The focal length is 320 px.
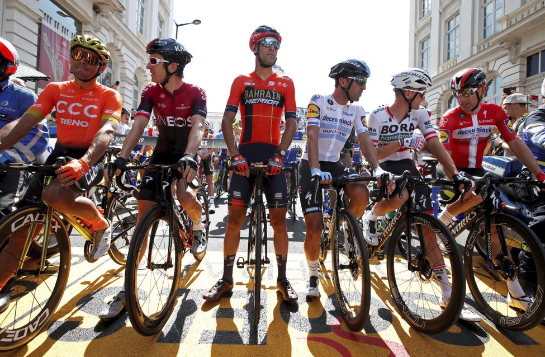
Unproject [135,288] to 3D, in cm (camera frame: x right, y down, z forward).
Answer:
(-100, 80, 232)

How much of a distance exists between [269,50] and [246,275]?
2.61m

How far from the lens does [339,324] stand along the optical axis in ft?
9.08

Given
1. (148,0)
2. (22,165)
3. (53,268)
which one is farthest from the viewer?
(148,0)

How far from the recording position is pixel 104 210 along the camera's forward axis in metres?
3.81

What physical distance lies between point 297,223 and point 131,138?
4634 mm

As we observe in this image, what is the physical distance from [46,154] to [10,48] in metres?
1.57

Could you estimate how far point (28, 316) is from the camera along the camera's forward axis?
2.64 metres

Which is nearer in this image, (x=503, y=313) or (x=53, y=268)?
(x=503, y=313)

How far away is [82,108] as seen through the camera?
9.99 ft

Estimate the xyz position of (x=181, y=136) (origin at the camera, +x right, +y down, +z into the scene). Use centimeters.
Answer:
(-101, -46, 355)

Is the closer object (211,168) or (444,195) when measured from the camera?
(444,195)

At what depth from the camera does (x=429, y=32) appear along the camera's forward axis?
30.1 metres

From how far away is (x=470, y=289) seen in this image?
2995 millimetres

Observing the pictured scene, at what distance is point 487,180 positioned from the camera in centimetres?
274

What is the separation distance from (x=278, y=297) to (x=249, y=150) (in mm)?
1577

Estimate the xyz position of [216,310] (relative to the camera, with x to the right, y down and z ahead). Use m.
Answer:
(-0.52, 1.22, 2.96)

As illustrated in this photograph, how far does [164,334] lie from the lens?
252 centimetres

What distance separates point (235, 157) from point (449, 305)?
2.12 meters

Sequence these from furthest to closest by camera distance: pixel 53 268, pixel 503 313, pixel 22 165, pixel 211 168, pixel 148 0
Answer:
pixel 148 0 → pixel 211 168 → pixel 53 268 → pixel 503 313 → pixel 22 165

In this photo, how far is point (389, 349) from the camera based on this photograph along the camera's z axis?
2391mm

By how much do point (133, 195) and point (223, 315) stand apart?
5.94 feet

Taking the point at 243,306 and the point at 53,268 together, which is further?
the point at 53,268
